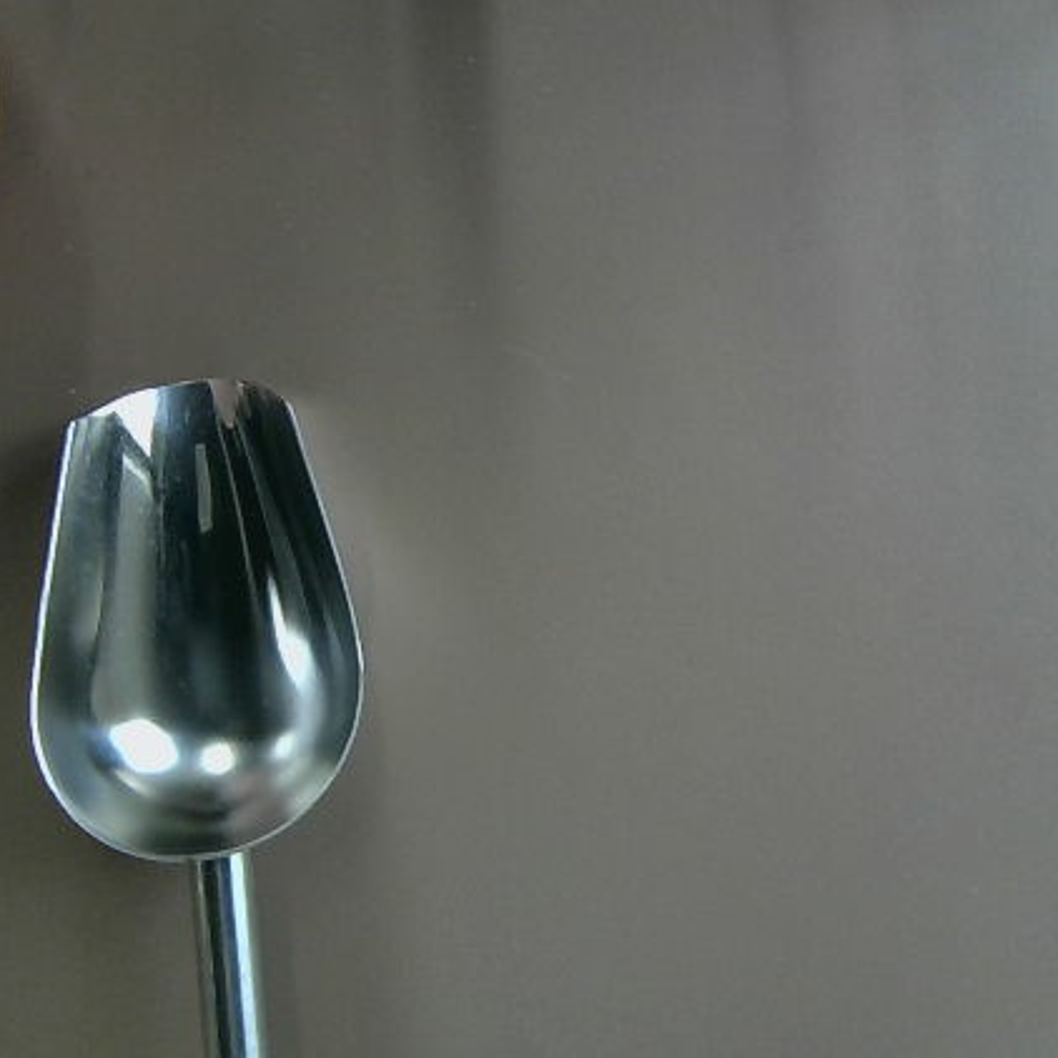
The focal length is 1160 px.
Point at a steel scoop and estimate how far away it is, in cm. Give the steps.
Position in the image: (196, 670)
Opposite edges: (30, 699), (352, 732)
Apparent span = sqrt((352 - 30)**2 + (732 - 699)**2) = 324 px
Real span ~ 9.4 cm
Distance from the camera = focal length * real span / apparent span = 1160 * 9.4 / 324 = 33.7 cm
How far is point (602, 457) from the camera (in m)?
0.391
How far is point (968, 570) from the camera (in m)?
0.399
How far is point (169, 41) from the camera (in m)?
0.382
